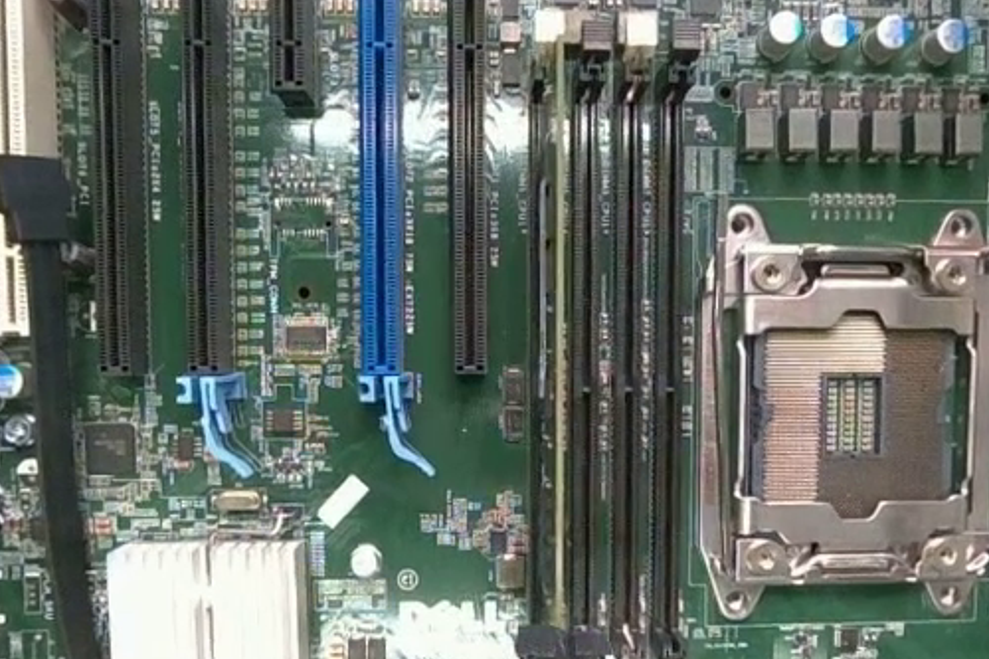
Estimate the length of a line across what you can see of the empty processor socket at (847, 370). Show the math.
True span ~ 8.2 cm
Edges: (846, 251), (849, 581)
Apparent span = sqrt((849 - 846)**2 + (581 - 251)**2) = 330 px
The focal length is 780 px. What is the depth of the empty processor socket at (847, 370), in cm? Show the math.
Distance from the camera = focal length * true span / apparent span = 780 * 8.2 / 330 = 19.4 cm
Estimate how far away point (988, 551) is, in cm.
19.7
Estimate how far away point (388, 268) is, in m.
0.184
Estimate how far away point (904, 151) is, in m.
0.189
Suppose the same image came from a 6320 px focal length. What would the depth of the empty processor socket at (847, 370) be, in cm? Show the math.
Distance from the camera = focal length * true span / apparent span = 6320 * 8.2 / 330 = 157.0 cm
